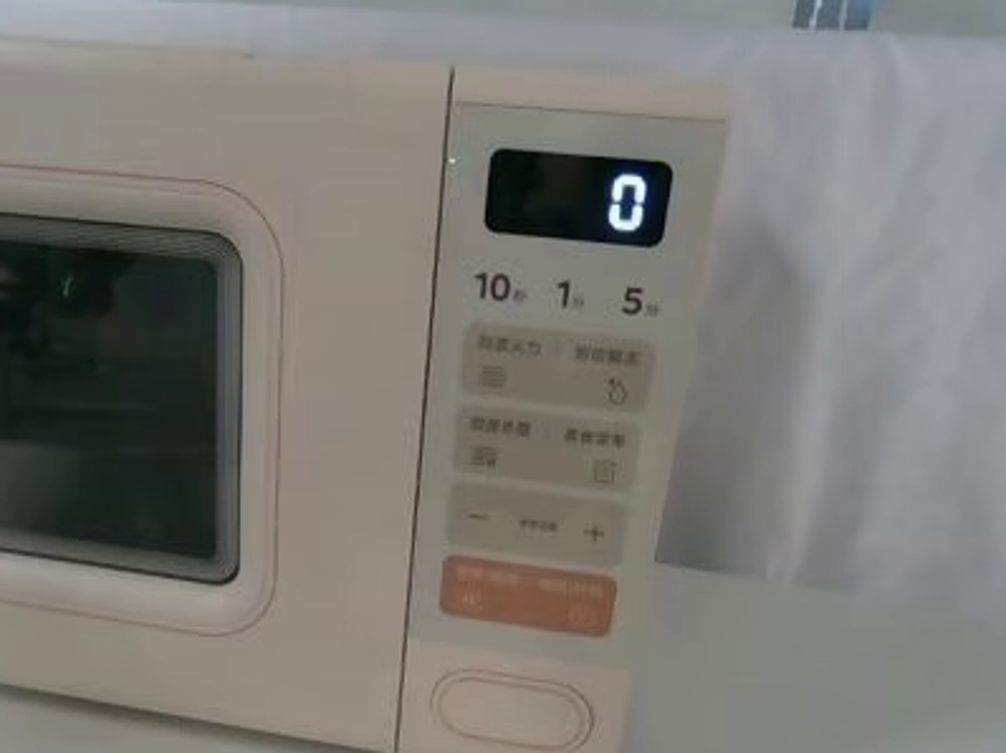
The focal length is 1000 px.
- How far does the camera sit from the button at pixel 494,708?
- 35.6 cm.
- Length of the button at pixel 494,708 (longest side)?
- 5.7 cm.
